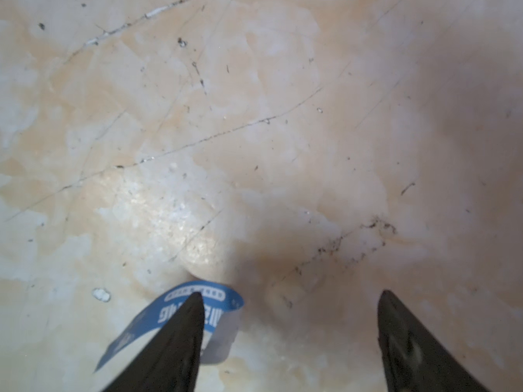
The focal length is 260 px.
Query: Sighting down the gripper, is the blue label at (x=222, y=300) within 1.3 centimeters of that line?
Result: no
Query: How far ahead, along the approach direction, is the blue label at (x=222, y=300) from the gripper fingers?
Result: Something like 1.2 centimeters.
